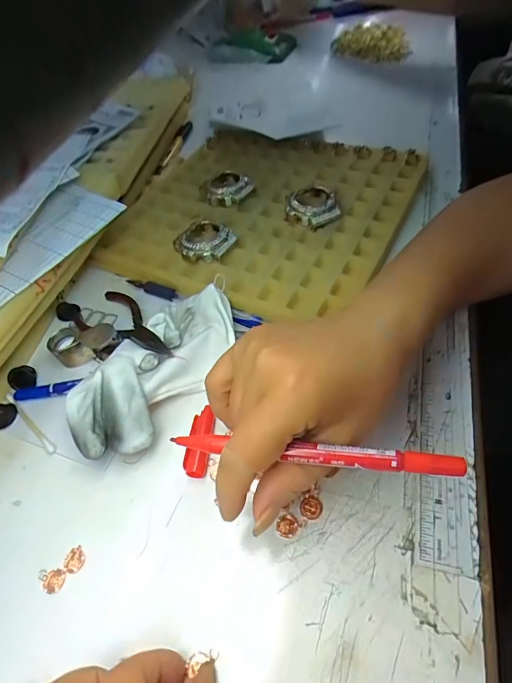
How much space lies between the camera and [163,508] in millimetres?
233

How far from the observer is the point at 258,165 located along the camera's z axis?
440 millimetres

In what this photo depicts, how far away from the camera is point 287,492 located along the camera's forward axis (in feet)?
0.61

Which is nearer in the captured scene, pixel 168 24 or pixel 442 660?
pixel 442 660

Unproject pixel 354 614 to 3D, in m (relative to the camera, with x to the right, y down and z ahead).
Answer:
(0.048, 0.133, 0.192)

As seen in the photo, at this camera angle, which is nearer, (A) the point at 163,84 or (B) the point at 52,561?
(B) the point at 52,561

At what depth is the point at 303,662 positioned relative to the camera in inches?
7.18

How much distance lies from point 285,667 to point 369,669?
3.8cm

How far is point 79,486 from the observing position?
247 mm

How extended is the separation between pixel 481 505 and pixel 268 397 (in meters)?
0.14

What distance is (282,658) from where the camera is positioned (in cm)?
18.4

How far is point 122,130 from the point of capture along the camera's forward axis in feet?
1.46

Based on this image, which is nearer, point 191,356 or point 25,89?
point 191,356

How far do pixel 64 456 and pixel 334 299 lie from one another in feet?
0.72

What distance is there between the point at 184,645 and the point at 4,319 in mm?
220

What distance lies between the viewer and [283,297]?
0.31 m

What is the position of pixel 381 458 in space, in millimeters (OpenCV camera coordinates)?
(54, 51, 171)

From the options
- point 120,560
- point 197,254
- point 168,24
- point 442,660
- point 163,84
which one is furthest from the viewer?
point 168,24

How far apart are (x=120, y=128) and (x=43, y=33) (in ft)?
1.59

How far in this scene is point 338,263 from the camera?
1.055ft

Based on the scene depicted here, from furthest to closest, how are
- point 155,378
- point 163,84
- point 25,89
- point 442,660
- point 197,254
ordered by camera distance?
point 25,89 → point 163,84 → point 197,254 → point 155,378 → point 442,660

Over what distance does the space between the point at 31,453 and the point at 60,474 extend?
29mm

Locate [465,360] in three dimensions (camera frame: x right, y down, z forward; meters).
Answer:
(0.144, 0.013, 0.271)
